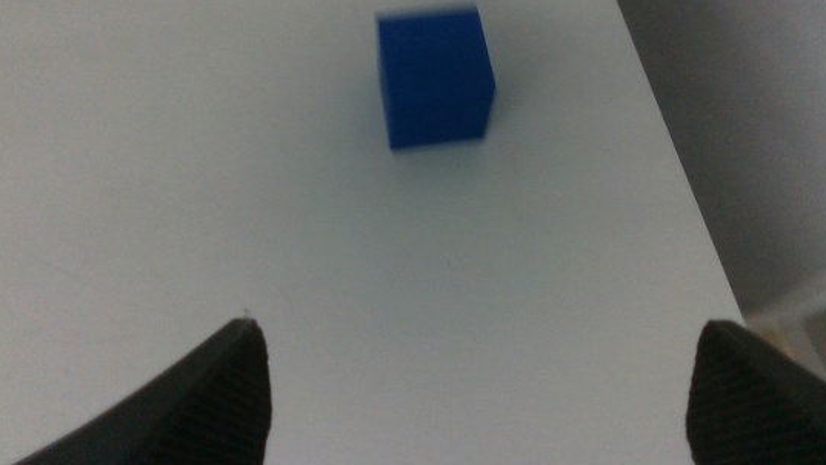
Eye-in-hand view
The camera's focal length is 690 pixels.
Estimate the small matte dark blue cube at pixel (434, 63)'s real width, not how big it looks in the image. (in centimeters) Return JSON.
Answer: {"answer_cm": 5.0}
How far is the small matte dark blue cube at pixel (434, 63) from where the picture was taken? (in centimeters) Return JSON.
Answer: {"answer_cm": 32.0}
